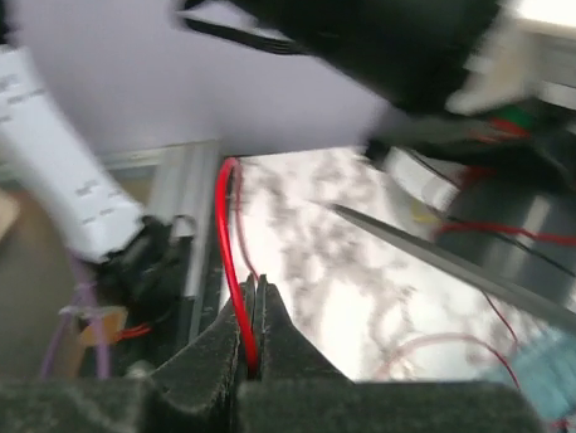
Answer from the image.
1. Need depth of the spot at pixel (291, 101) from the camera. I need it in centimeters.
around 71.6 cm
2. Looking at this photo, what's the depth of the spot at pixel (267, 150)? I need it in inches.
around 31.1 in
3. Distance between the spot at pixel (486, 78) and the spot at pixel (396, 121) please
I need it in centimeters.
around 6.0 cm
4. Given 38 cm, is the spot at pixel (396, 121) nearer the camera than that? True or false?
true
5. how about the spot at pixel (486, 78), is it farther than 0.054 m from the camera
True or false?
true
